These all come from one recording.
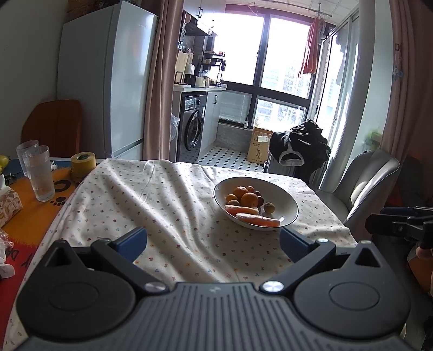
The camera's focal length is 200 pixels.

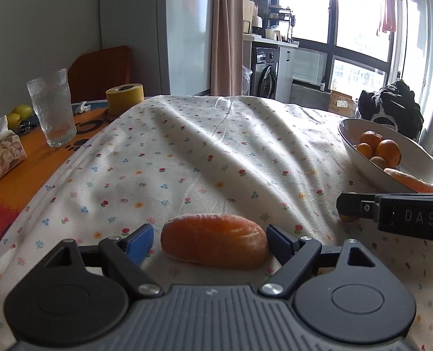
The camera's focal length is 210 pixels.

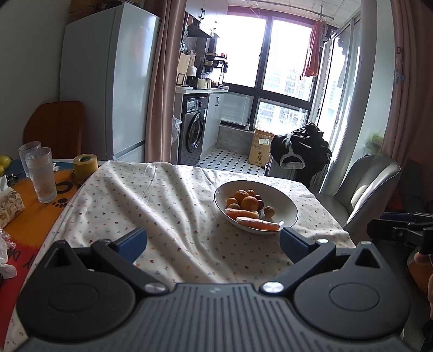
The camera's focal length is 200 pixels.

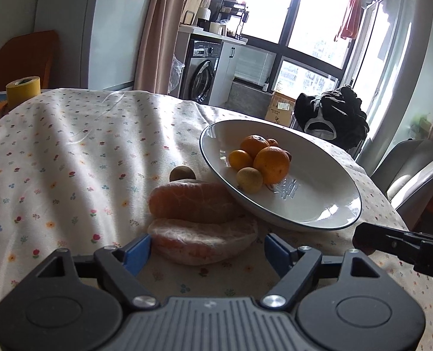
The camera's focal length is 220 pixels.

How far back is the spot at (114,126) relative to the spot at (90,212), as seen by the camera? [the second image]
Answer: Looks like 0.13 m.
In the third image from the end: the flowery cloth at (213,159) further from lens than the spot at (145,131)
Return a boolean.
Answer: false
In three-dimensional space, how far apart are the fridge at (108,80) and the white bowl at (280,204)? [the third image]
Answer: approx 0.97 m
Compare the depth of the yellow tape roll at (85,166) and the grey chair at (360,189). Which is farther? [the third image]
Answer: Farther: the grey chair
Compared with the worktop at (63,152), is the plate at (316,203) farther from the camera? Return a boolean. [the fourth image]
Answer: true
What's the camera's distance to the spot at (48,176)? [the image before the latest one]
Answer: Depth: 0.37 m.
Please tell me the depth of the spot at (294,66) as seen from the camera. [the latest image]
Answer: Depth: 2.38 m.
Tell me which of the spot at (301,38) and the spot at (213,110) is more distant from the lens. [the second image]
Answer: The farther one is the spot at (301,38).
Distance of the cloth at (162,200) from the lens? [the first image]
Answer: Roughly 0.47 m from the viewpoint.
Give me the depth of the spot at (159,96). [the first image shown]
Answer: Roughly 1.21 m from the viewpoint.
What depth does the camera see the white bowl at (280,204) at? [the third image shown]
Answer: The depth is 0.50 m.
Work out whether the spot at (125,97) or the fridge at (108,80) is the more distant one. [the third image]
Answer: The farther one is the spot at (125,97).
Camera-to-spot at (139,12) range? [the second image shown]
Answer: Maybe 0.70 m.
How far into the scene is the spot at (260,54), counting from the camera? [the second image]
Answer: 1.46 m, roughly.
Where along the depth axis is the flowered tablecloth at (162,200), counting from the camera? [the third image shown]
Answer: It's roughly 0.48 m from the lens.
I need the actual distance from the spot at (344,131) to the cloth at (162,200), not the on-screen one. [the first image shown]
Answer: Roughly 1.31 m.
